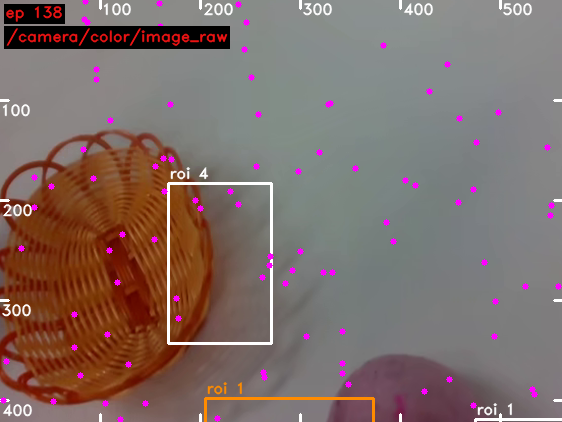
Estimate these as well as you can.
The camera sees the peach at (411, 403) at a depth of 0.22 metres.
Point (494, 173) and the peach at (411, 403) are 0.15 metres apart.
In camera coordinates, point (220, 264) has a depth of 0.35 metres.
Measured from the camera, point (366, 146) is 0.36 metres away.
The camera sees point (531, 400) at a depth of 0.25 metres.
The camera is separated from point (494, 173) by 0.32 metres.
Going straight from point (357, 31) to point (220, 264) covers 0.19 metres.
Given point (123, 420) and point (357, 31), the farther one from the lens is point (357, 31).
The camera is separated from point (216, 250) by 0.35 metres.
